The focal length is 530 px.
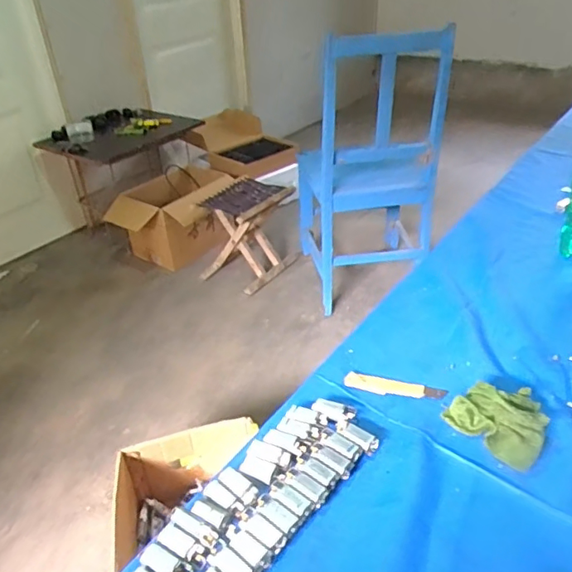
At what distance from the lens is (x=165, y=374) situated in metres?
1.65

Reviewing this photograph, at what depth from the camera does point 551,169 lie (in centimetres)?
109.8

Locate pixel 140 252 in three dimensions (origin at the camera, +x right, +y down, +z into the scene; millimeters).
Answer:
(-562, -130, 2063)

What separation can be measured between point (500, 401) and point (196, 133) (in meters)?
1.96

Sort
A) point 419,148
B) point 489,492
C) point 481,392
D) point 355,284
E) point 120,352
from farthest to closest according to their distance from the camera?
point 355,284 > point 120,352 > point 419,148 > point 481,392 > point 489,492

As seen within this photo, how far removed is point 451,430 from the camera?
0.57 meters

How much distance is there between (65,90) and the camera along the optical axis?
2135 mm

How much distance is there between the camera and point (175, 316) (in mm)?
1876

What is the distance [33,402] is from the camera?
1562 millimetres

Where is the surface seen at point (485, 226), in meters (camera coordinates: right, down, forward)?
(0.348, -0.104, 0.934)

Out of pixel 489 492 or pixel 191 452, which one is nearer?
pixel 489 492

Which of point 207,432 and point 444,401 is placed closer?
point 444,401

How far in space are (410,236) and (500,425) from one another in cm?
148.3

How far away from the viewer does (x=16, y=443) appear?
55.92 inches

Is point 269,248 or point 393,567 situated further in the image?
point 269,248

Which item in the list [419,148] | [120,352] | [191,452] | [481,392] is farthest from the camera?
[120,352]

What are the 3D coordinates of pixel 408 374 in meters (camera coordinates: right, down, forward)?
(0.149, 0.107, 0.649)

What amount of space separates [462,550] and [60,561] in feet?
3.33

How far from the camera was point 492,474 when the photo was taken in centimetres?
52.3

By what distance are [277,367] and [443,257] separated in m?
0.91

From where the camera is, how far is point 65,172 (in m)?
2.15

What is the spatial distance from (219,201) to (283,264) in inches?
13.78

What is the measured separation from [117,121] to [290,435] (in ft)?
6.48
